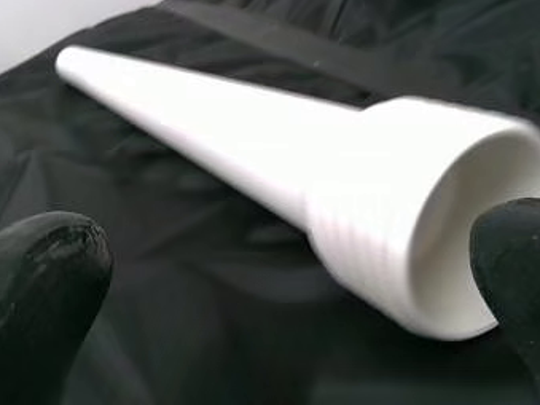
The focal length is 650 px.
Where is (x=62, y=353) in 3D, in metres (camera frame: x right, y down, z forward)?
(-0.026, 0.019, 0.080)

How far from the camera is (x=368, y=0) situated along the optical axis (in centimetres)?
28.5

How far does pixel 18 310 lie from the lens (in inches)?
2.77

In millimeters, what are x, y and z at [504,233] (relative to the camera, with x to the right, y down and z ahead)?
(33, 4, 93)

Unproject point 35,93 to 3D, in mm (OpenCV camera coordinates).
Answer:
(-168, -78, 449)

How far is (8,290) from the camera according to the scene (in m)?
0.070

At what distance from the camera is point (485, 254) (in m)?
0.097

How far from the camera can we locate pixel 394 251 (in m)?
0.121

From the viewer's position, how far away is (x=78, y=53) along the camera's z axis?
16.42 inches

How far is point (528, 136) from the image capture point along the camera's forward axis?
0.433 ft

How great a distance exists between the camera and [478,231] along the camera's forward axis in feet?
0.327

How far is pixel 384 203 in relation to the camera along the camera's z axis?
0.414 ft
